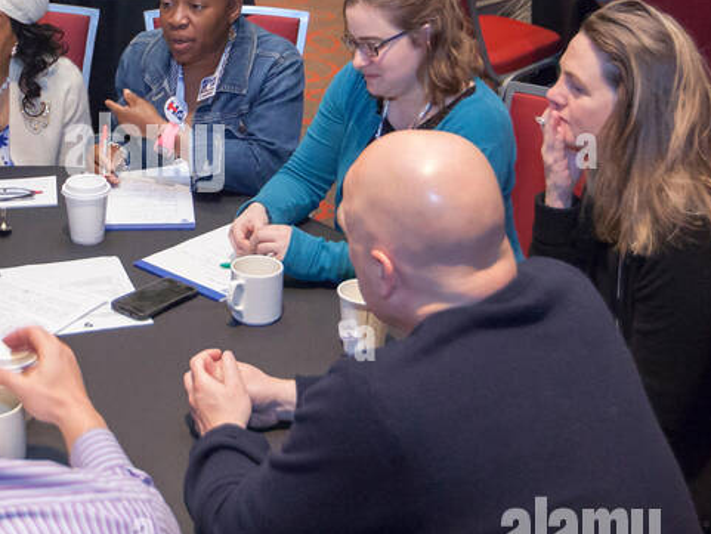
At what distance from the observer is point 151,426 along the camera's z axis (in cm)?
194

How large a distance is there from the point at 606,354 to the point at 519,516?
24cm

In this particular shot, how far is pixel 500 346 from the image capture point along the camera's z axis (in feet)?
5.18

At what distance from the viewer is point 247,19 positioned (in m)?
3.49

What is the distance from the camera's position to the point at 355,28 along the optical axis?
2.80m

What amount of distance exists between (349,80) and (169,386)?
1187mm

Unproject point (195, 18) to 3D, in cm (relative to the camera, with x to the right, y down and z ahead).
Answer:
(-40, -63, 329)

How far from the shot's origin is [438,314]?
1.62 metres

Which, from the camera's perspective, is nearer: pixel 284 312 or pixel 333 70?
pixel 284 312

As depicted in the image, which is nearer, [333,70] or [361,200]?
[361,200]

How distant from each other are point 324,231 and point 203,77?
89cm

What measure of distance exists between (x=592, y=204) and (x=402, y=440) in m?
0.95

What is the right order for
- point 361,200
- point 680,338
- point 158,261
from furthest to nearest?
1. point 158,261
2. point 680,338
3. point 361,200

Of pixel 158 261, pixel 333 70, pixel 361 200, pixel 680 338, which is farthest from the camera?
pixel 333 70

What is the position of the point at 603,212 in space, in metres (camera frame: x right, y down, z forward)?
(0.41, -0.09, 2.29)

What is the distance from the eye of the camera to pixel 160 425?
6.40 feet

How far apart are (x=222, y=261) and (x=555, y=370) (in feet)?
3.45

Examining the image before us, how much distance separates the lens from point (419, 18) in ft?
9.13

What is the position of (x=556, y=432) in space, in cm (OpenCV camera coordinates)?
(22, 19, 156)

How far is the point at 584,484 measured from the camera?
1560 millimetres

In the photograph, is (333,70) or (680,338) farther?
(333,70)

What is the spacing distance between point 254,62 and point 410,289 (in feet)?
5.65

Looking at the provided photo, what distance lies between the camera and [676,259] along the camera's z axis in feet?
6.90
